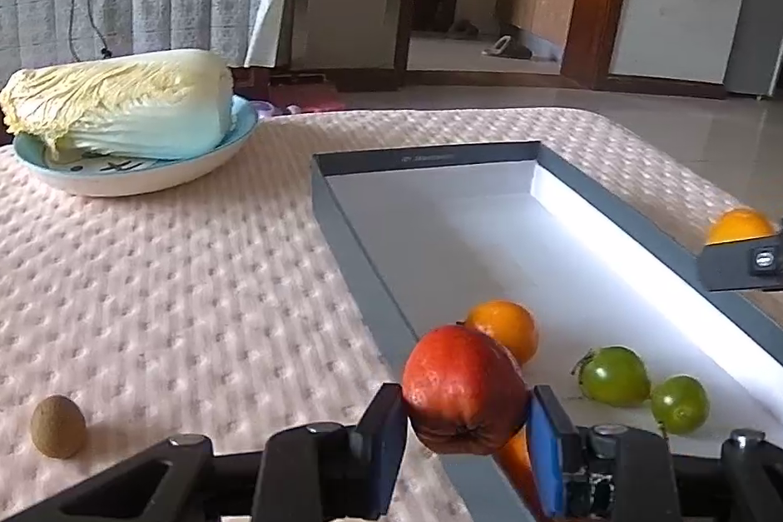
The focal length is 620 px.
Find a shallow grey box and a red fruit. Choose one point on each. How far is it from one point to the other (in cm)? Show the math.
Shallow grey box: pixel (429, 231), depth ≈ 39.4 cm
Red fruit: pixel (467, 395), depth ≈ 13.9 cm
Gap across the image ≈ 5.3 cm
Depth gap = 39.4 − 13.9 = 25.5 cm
Straight-line distance = √(gap across the image² + depth gap²) = √(5.3² + 25.5²) = 26.0 cm
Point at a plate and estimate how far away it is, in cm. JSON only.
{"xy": [101, 174], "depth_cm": 35.4}
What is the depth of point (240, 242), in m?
0.36
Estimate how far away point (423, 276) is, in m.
0.35
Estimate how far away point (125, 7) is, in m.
1.42
